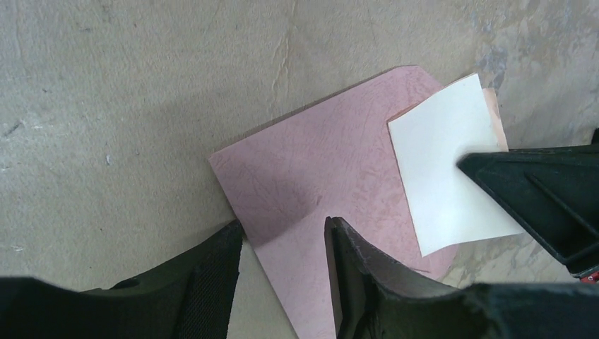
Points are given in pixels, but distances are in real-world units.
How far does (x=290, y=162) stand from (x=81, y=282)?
0.10m

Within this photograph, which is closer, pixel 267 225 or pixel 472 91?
pixel 267 225

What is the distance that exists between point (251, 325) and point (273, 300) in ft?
0.06

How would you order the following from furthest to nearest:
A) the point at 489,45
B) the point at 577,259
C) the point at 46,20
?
the point at 489,45, the point at 577,259, the point at 46,20

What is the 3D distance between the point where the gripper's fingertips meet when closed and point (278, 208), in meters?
0.01

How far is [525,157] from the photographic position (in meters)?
0.18

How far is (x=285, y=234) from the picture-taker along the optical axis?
16.4cm

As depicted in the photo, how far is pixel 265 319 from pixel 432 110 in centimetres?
15.9

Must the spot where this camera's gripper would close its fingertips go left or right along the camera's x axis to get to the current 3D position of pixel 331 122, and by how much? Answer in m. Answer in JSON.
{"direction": "right", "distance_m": 0.022}

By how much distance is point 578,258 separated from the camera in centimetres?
17.0

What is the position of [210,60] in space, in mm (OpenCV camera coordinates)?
(-39, -47, 126)

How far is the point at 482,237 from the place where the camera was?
21.4 cm

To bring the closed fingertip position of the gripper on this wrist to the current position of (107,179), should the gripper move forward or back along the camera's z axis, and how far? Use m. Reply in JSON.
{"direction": "back", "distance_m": 0.027}

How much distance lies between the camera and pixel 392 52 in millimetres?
163

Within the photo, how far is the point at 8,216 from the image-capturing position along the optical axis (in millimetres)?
111

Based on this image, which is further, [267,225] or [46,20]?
[267,225]

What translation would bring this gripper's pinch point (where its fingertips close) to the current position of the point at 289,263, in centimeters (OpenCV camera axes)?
(0.0, 2.7, 2.2)

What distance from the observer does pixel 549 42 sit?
0.709 ft

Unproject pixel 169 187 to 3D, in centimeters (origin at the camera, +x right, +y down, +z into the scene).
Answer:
(-5.9, 0.7, 13.3)

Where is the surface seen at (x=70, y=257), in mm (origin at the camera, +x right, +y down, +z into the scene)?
(-96, 35, 123)

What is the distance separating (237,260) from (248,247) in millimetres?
29

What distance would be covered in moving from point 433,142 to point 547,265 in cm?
24.0

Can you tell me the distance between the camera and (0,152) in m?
0.11

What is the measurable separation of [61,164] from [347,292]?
11.5 cm

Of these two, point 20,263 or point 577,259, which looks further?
point 577,259

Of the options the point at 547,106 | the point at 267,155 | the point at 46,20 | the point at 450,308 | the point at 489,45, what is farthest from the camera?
the point at 547,106

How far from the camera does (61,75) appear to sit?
0.351 ft
